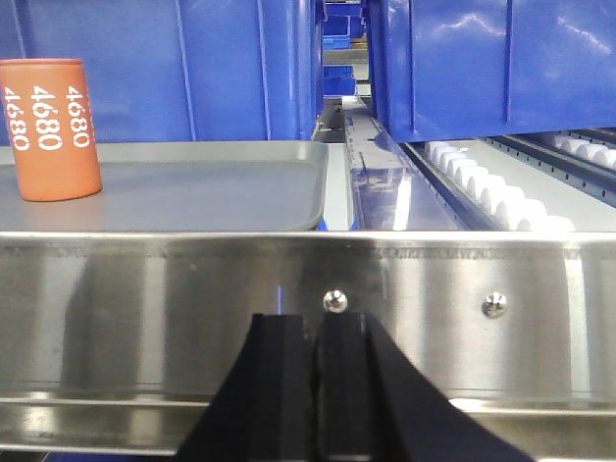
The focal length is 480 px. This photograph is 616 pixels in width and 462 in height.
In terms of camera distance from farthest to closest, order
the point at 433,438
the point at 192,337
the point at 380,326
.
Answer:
the point at 192,337 → the point at 380,326 → the point at 433,438

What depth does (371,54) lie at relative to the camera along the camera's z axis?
24.21 inches

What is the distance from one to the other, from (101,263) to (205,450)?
0.128 meters

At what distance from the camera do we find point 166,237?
6.06 inches

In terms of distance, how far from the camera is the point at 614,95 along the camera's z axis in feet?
1.735

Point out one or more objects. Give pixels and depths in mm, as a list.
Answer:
- grey tray [191, 181]: 344 mm

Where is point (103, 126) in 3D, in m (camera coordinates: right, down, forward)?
(-0.176, -0.091, 0.418)

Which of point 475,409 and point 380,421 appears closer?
point 380,421

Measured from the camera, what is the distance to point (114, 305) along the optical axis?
18.5 centimetres

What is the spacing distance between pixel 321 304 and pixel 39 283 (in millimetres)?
108

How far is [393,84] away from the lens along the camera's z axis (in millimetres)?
543

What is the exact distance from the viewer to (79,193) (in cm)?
29.4

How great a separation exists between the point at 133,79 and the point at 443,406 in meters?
0.397

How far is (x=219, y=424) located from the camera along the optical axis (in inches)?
3.00

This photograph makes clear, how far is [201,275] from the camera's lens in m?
0.177

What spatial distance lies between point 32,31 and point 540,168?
1.764 ft

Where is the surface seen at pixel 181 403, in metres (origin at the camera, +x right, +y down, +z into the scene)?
(-0.050, 0.069, 0.198)

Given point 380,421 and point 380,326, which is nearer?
point 380,421
